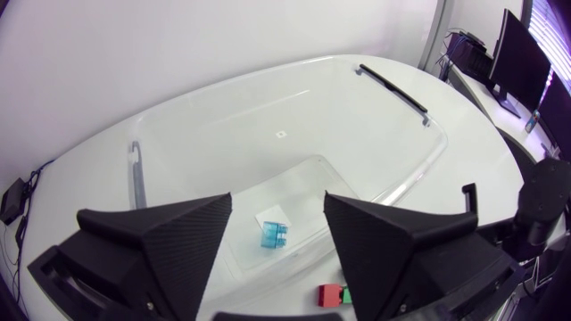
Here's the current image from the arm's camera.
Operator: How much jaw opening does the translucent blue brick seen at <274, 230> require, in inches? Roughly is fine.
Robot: 1 inch
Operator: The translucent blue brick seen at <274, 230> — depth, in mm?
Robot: 245 millimetres
